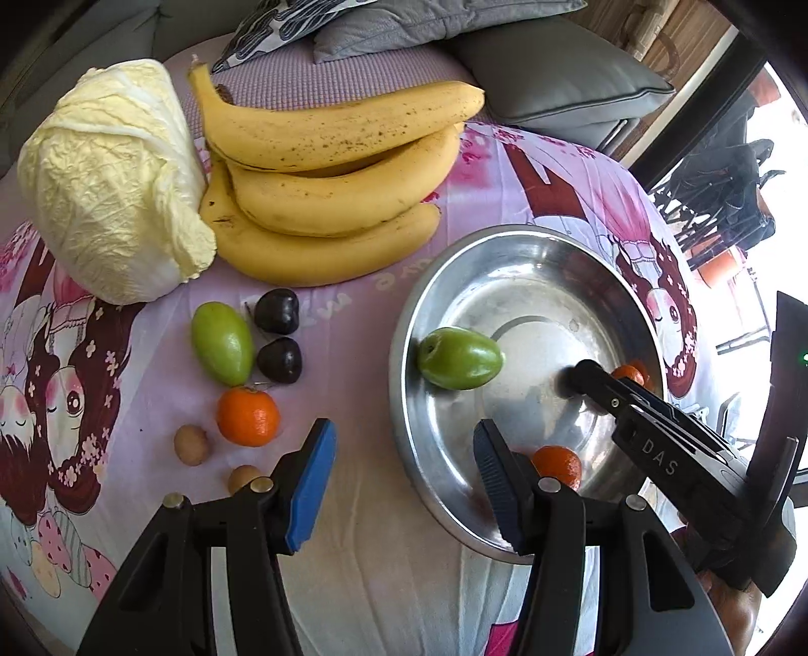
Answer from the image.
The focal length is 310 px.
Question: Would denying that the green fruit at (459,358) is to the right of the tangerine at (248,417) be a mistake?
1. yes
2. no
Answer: 1

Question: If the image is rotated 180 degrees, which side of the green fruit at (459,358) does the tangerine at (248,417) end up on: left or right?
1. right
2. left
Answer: 1

